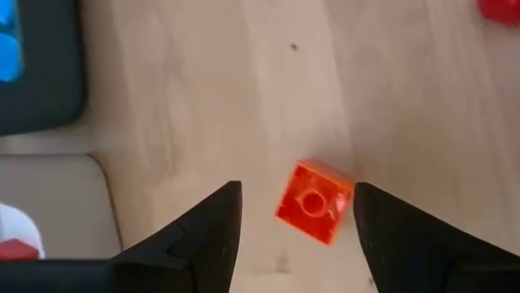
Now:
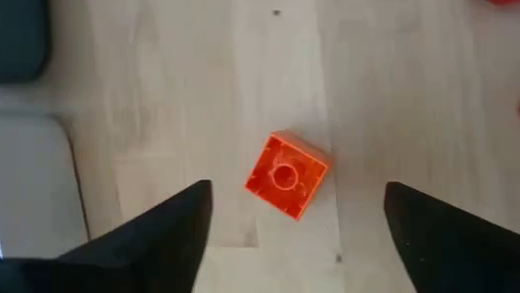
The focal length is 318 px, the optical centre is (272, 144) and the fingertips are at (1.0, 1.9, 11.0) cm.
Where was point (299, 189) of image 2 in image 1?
[328, 215]
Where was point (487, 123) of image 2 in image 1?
[509, 140]
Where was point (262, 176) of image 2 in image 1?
[292, 205]
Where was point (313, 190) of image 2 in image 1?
[342, 214]
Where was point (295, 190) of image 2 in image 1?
[324, 216]
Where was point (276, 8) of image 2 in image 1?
[293, 41]
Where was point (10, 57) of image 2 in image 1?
[52, 105]
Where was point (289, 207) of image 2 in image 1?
[319, 233]
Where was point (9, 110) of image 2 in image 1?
[50, 152]
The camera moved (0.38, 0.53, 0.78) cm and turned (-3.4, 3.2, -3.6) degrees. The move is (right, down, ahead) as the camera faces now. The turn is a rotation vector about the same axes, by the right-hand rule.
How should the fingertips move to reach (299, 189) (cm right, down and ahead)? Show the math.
In image 1: (328, 215)
Lens distortion: small
Without the rotation = (328, 215) rotated by (3.4, -3.2, 3.6) degrees = (305, 198)
Shift in y = 198 - 189 = 9 px, too small to triangulate
Depth by eye: about 15.0 cm
Right of the camera = (x - centre x) * depth / focal length = (299 - 272) * 15.0 / 318 = 1.3 cm
Down from the camera = (y - centre y) * depth / focal length = (189 - 144) * 15.0 / 318 = 2.1 cm
From the fingertips = (right, down, depth) - fingertips = (1.3, 2.1, 15.0) - (1.0, 1.9, 11.0) = (0.3, 0.2, 4.0) cm
Is that point where the fingertips would close? no
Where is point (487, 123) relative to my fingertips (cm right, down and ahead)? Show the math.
In image 1: (509, 140)
Lens distortion: small
Without the rotation = (509, 140) rotated by (3.4, -3.2, 3.6) degrees = (483, 135)
Shift in y = 135 - 123 = 12 px
Pixels from centre = 135 - 144 = -9 px
Depth = (focal length * move down - pixels from centre * move ahead) / shift = (318 * 0.53 - (-9) * 0.78) / 12 = (168.54 - (-7.02)) / 12 = 175.56 / 12 = 14.6 cm
Right of the camera: about 10.0 cm
Down from the camera: about -0.9 cm
From the fingertips = (right, down, depth) - fingertips = (10.0, -0.9, 14.6) - (1.0, 1.9, 11.0) = (9.0, -2.8, 3.6) cm
Is that point where the fingertips would close? no
